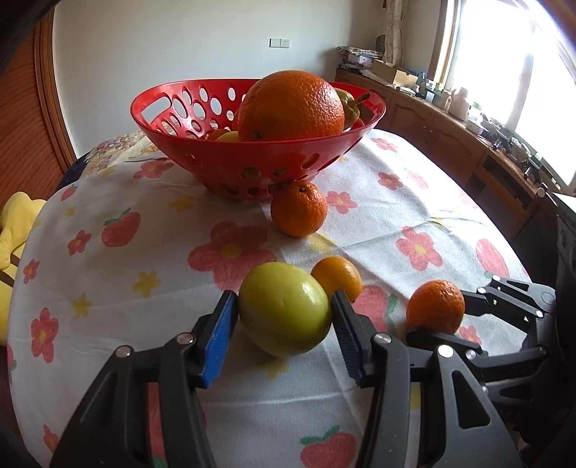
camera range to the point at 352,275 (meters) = 0.14
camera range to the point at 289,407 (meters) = 0.10
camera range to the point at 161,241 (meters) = 0.17
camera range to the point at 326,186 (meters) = 0.24
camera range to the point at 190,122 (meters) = 0.23
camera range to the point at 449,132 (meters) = 0.92
